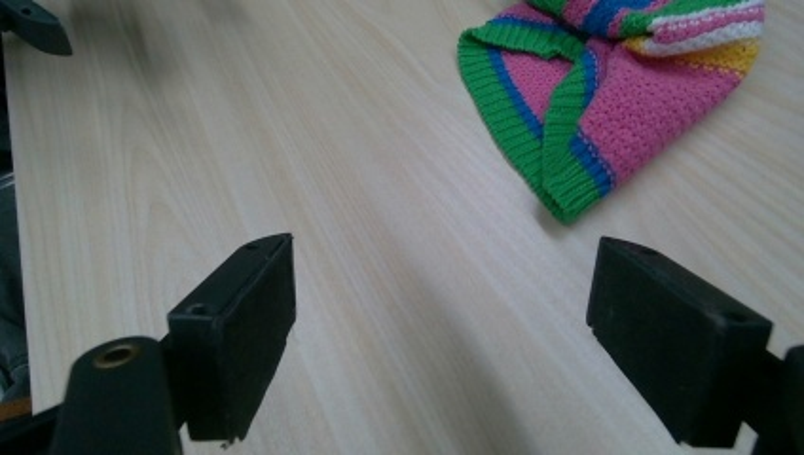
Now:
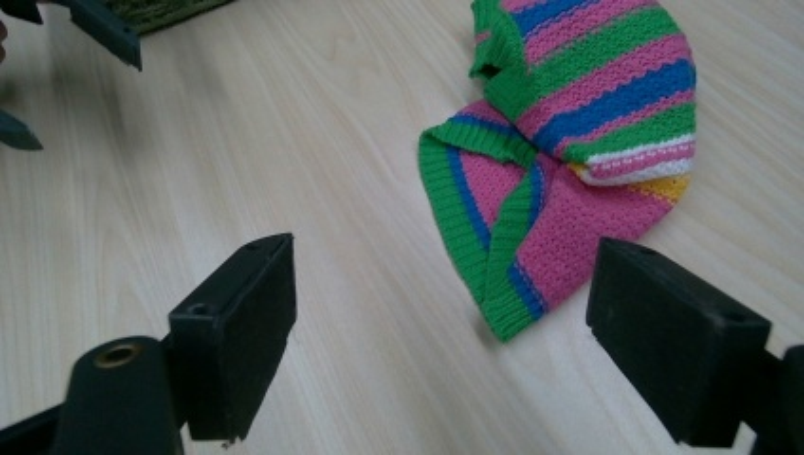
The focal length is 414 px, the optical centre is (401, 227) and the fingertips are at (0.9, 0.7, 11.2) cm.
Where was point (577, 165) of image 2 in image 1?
[636, 38]
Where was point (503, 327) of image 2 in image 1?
[568, 201]
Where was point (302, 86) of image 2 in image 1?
[329, 6]
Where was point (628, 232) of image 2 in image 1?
[696, 103]
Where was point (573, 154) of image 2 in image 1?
[633, 22]
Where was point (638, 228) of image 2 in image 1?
[705, 101]
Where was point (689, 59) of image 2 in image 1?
out of view
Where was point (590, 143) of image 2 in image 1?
[650, 12]
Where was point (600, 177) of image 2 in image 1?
[665, 40]
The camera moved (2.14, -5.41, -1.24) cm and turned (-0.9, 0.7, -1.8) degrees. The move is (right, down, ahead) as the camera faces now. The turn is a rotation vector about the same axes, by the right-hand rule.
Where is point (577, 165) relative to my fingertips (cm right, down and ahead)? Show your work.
Match in image 1: (636, 38)
Lens distortion: small
Corrected for the turn = (636, 38) rotated by (0.9, -0.7, 1.8) degrees = (637, 39)
Disparity in y = 39 - 165 = -126 px
Pixels from centre = 39 - 227 = -188 px
Depth = (focal length × move down - pixels from centre × move ahead) / disparity = (414 × (-5.41) - (-188) × (-1.24)) / (-126) = (-2239.74 - 233.12) / (-126) = -2472.86 / (-126) = 19.6 cm
Right of the camera = (x - centre x) × depth / focal length = (577 - 401) × 19.6 / 414 = 8.3 cm
Down from the camera = (y - centre y) × depth / focal length = (165 - 227) × 19.6 / 414 = -2.9 cm
Offset = (right, down, depth) - fingertips = (8.3, -2.9, 19.6) - (0.9, 0.7, 11.2) = (7.4, -3.6, 8.4) cm
Between the fingers? no
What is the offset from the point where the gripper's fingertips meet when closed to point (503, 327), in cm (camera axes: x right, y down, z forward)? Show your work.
Match in image 1: (568, 201)
Lens distortion: small
Corrected for the turn = (568, 201) rotated by (0.9, -0.7, 1.8) degrees = (563, 200)
Disparity in y = 200 - 327 = -127 px
Pixels from centre = 200 - 227 = -27 px
Depth = (focal length × move down - pixels from centre × move ahead) / disparity = (414 × (-5.41) - (-27) × (-1.24)) / (-127) = (-2239.74 - 33.48) / (-127) = -2273.22 / (-127) = 17.9 cm
Right of the camera = (x - centre x) × depth / focal length = (503 - 401) × 17.9 / 414 = 4.4 cm
Down from the camera = (y - centre y) × depth / focal length = (327 - 227) × 17.9 / 414 = 4.3 cm
Offset = (right, down, depth) - fingertips = (4.4, 4.3, 17.9) - (0.9, 0.7, 11.2) = (3.5, 3.6, 6.7) cm
Between the fingers? no
